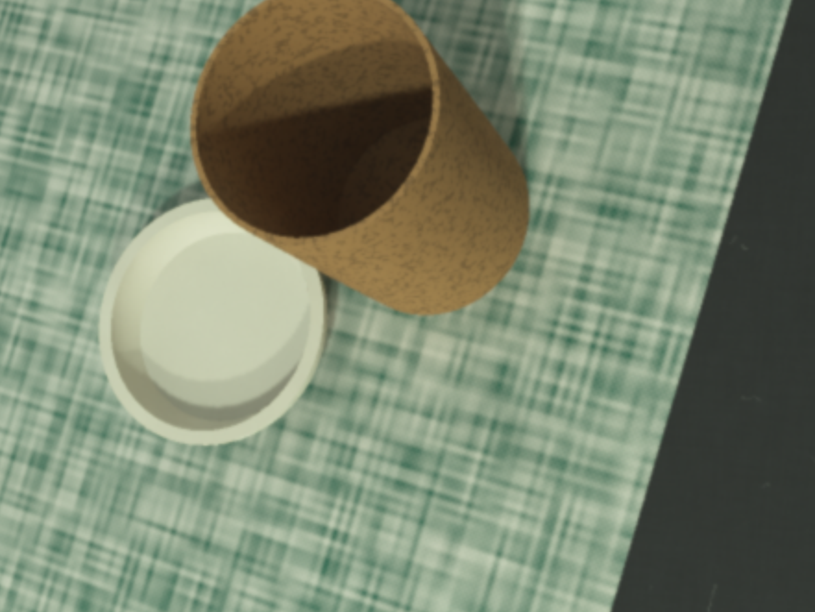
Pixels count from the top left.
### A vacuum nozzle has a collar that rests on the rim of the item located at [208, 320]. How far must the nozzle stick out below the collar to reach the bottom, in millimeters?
10 millimeters

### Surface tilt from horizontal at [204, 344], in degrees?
0 deg

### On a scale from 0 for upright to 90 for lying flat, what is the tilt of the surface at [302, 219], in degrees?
0 deg

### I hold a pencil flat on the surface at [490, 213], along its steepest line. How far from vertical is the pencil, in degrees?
0 deg

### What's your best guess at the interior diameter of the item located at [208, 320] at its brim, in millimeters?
67 millimeters

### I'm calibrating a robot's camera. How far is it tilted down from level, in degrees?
67 deg

